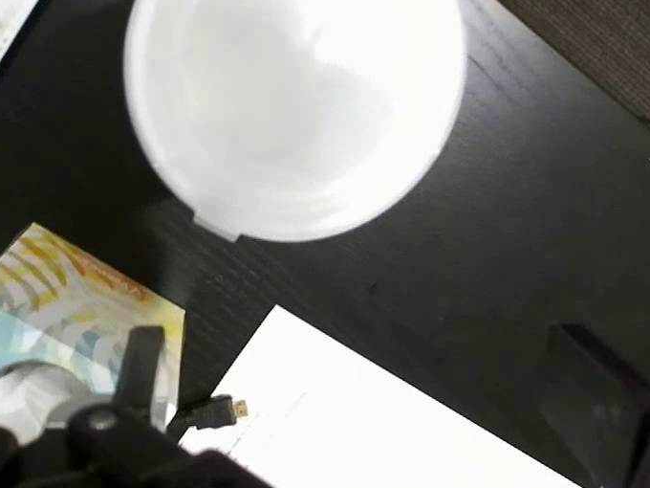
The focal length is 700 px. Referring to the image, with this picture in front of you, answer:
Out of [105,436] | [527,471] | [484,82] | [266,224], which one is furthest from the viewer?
[527,471]

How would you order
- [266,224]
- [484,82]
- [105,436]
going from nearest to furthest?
[105,436] → [266,224] → [484,82]

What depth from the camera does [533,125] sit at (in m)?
0.457

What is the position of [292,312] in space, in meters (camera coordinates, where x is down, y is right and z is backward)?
(0.045, -0.022, -0.459)

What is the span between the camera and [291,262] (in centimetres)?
45.0

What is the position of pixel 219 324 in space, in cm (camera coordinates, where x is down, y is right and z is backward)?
(5.3, -6.9, -45.2)

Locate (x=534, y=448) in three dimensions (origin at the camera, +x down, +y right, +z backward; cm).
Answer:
(14.5, 14.7, -51.5)

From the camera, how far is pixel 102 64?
1.317 feet

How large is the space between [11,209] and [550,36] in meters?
1.037

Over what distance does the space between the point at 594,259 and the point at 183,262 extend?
0.267 metres

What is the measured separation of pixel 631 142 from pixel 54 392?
376 mm

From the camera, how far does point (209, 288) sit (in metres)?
0.445

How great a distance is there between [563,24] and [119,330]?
3.567ft

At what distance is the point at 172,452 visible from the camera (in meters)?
0.101

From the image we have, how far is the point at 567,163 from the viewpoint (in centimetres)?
46.6

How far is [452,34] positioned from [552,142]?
24.9cm

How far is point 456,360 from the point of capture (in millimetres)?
487

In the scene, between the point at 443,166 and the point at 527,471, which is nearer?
the point at 443,166

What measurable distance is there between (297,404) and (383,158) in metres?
0.278

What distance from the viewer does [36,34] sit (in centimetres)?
39.1

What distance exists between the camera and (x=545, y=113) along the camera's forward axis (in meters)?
0.456

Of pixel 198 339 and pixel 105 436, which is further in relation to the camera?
pixel 198 339

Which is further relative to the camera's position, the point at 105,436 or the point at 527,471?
the point at 527,471
